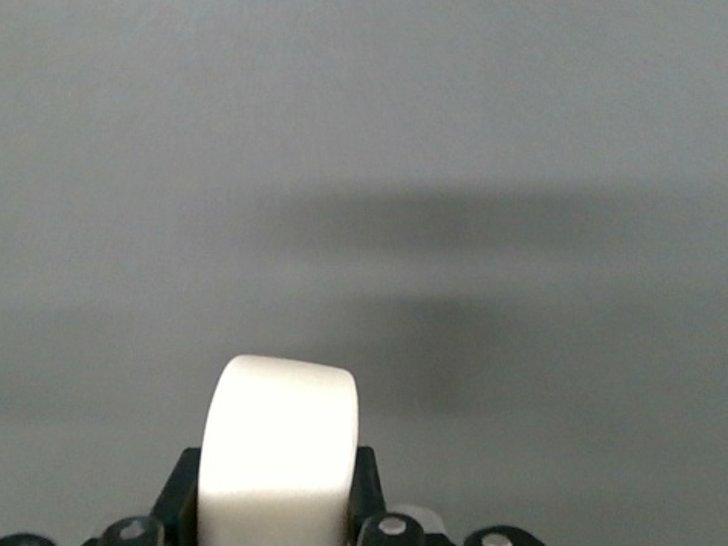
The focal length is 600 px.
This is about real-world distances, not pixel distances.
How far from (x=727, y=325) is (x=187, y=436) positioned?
297 mm

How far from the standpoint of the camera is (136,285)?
300mm

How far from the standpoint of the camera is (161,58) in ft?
0.88

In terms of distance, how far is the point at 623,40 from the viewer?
281 mm

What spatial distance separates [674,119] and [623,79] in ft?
0.11

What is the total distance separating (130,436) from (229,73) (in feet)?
0.67

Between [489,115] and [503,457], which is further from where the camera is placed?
[503,457]

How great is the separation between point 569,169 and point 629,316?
8.7 cm

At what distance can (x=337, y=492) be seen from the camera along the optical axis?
130 millimetres

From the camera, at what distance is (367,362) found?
32.2 cm

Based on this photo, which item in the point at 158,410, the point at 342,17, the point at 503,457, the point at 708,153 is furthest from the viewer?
the point at 503,457

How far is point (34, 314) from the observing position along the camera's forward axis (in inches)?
11.85

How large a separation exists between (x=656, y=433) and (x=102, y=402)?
310 mm

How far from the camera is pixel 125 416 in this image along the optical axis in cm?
32.3

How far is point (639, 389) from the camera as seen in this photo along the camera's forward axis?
13.30 inches

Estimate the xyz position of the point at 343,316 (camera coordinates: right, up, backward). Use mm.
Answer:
(-11, -23, -313)

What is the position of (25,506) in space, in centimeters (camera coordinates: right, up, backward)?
(-20.1, -13.8, -33.6)

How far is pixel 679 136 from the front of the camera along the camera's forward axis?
0.973ft

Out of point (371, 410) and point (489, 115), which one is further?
point (371, 410)

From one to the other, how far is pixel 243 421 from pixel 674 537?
342mm

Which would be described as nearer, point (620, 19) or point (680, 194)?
point (620, 19)

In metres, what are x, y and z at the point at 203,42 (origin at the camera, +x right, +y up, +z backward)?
(-0.073, 0.105, -0.267)

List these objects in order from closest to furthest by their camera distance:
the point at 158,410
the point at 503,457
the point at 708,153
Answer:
the point at 708,153 < the point at 158,410 < the point at 503,457
